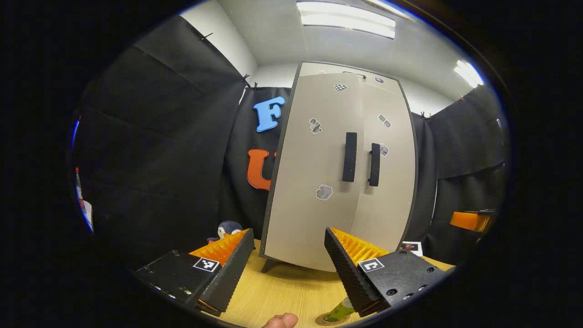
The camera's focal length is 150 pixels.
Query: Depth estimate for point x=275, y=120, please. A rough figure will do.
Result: 100 centimeters
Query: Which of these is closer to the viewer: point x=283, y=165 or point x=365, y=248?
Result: Point x=365, y=248
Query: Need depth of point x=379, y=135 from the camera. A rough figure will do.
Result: 41 centimeters
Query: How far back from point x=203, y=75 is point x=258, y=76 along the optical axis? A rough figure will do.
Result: 103 centimeters
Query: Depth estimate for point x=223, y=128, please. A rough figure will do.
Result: 86 centimeters
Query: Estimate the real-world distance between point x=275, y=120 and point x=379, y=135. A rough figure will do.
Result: 76 centimeters
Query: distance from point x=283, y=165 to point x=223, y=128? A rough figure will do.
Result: 65 centimeters
